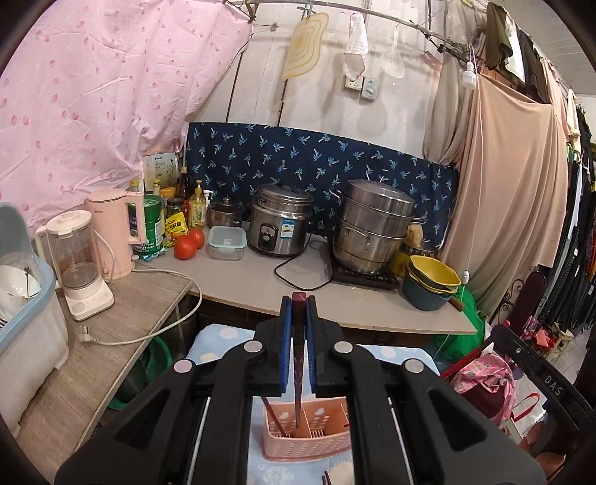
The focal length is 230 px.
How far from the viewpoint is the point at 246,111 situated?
105.2 centimetres

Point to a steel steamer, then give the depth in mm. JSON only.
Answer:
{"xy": [373, 228], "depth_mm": 758}

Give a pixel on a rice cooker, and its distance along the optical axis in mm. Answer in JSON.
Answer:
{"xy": [279, 224], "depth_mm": 853}

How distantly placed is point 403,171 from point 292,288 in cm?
79.3

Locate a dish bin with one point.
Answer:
(22, 317)

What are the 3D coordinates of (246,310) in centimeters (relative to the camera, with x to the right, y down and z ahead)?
(-16.5, 21.7, 69.1)

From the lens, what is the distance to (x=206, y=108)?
103.9 centimetres

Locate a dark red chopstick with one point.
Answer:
(298, 358)

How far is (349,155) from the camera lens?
1.011 m

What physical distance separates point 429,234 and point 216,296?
1006 millimetres

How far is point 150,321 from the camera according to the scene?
17.11 inches

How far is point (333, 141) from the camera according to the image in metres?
0.991

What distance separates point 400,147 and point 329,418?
124.3 cm

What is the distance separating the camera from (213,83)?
914 mm

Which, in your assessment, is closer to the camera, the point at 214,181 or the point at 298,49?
the point at 298,49

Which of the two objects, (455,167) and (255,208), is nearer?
(255,208)

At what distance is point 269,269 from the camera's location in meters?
0.832

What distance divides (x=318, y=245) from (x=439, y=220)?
63.7 cm

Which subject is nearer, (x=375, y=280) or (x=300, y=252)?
(x=375, y=280)

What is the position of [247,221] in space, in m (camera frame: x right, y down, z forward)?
(-0.247, -0.103, 1.097)

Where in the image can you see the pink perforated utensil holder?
[309,429]

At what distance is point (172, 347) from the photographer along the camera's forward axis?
685 mm

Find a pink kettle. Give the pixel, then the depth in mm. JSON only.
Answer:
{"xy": [116, 231], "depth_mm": 483}
